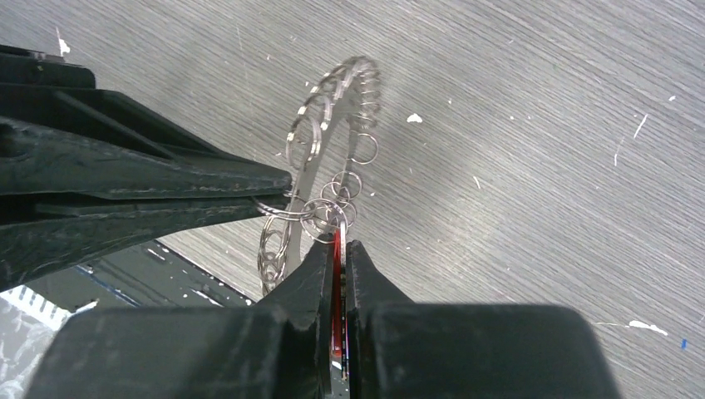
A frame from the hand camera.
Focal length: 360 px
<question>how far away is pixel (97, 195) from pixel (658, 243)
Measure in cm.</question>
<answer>33.1</answer>
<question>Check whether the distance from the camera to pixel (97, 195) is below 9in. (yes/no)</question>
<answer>Yes</answer>
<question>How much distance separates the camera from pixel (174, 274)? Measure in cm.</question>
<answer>30.1</answer>
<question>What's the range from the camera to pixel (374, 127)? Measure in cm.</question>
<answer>26.3</answer>
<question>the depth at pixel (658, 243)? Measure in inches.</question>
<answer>10.0</answer>
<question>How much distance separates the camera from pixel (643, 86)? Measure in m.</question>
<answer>0.239</answer>
